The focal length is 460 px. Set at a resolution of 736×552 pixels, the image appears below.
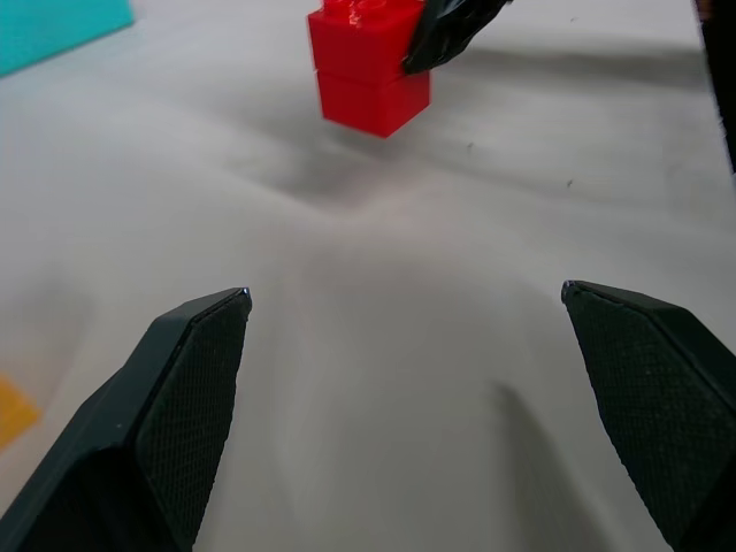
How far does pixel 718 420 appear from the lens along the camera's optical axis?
0.06 metres

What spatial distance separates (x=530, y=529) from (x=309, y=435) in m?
0.05

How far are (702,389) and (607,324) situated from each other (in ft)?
0.08

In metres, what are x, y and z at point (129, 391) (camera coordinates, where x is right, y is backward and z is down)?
(-0.032, -0.061, 0.016)

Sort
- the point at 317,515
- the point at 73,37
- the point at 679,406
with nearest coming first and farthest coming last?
the point at 679,406 < the point at 317,515 < the point at 73,37

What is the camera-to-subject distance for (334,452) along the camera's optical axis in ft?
0.36

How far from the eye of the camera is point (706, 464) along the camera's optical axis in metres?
0.06

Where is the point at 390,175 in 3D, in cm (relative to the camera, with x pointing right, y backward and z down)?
(1.0, -19.9, -4.5)

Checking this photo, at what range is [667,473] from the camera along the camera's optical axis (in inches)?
2.62

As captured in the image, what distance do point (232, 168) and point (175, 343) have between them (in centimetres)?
15.8

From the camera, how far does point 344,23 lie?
5.96 inches

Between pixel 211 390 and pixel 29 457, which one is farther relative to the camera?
pixel 29 457

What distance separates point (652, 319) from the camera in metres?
0.07

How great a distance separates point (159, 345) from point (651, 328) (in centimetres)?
7.7

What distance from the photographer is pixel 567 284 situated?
0.10m

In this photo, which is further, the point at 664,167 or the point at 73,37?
the point at 73,37

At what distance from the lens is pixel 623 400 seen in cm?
7.7

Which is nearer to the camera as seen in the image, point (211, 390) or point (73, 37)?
point (211, 390)

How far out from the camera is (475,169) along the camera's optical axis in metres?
0.20

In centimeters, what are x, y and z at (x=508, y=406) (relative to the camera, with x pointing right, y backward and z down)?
(3.6, -11.7, 3.3)

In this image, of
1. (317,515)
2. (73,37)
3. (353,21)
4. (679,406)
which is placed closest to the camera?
(679,406)
